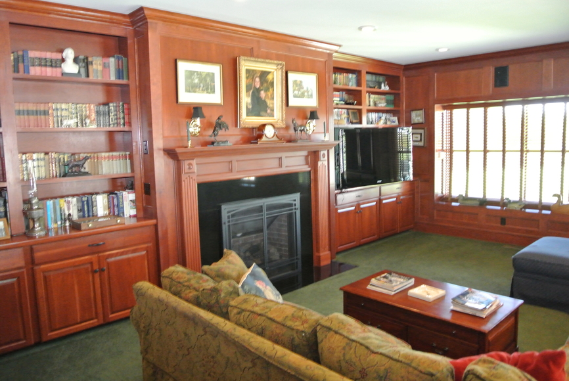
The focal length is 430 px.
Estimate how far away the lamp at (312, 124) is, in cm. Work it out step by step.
Edge pixels: (316, 110), (308, 135)
Physical span ≈ 31.3 cm
Span in pixels = √((316 - 308)² + (135 - 110)²) = 26 px
Distance from the camera = focal length × physical span / span in pixels = 430 × 31.3 / 26 = 517.7 cm
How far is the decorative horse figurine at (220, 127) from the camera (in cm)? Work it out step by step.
Edge pixels: (222, 116), (209, 136)
Physical span ≈ 23.8 cm
Span in pixels = √((222 - 209)² + (136 - 116)²) = 24 px
Distance from the camera = focal length × physical span / span in pixels = 430 × 23.8 / 24 = 426.4 cm
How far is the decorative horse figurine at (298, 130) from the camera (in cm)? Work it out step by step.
Edge pixels: (294, 117), (298, 140)
Physical span ≈ 26.3 cm
Span in pixels = √((298 - 294)² + (140 - 117)²) = 23 px
Distance from the camera = focal length × physical span / span in pixels = 430 × 26.3 / 23 = 491.7 cm
